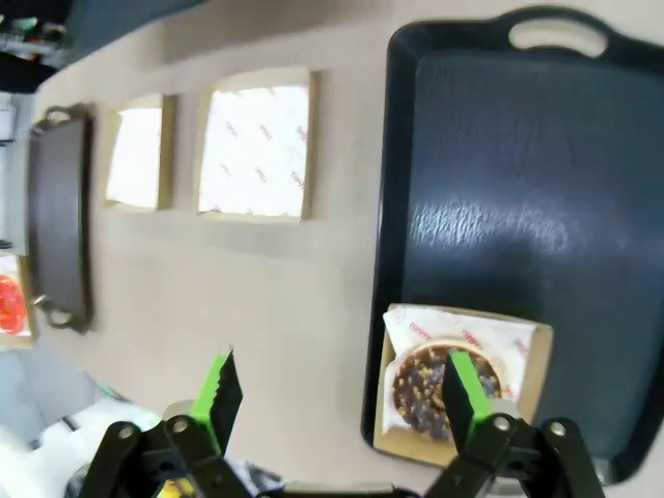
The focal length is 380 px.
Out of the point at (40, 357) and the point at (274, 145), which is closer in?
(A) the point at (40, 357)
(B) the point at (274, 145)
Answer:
(B)
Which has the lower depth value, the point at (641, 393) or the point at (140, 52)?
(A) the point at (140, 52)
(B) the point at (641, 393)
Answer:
(B)
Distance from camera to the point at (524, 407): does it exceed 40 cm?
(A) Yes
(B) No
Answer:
(B)
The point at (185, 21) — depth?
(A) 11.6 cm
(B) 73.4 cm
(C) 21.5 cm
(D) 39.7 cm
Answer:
(D)
